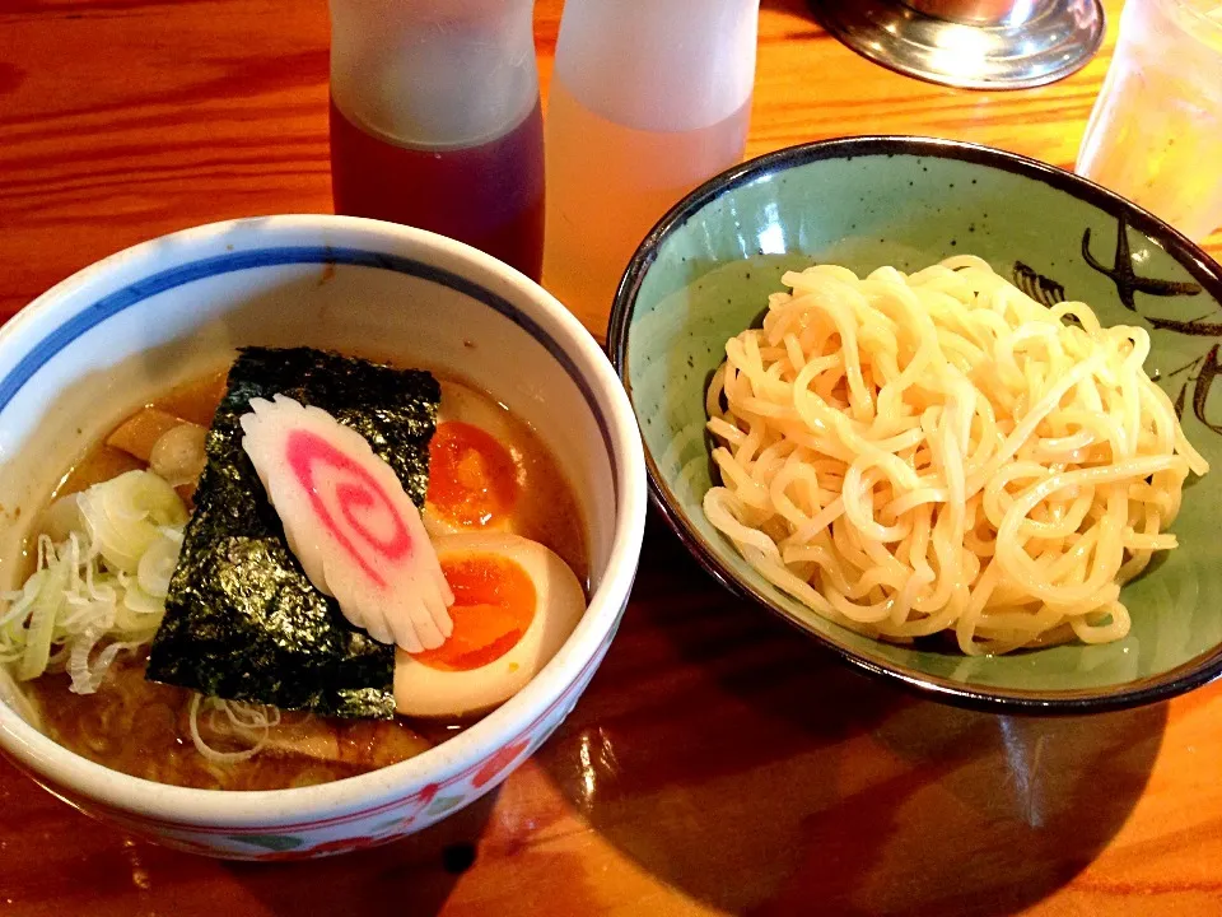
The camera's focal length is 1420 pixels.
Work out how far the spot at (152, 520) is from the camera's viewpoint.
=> Maybe 34.5 cm.
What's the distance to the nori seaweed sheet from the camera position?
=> The camera is 33.0 cm from the nori seaweed sheet.
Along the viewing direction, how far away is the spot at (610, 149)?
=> Looks like 45.4 cm.
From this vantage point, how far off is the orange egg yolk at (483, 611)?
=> Estimated at 34.1 cm.
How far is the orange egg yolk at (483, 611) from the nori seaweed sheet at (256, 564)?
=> It's about 5.4 cm.
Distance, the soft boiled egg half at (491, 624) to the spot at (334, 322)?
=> About 9.4 cm apart.
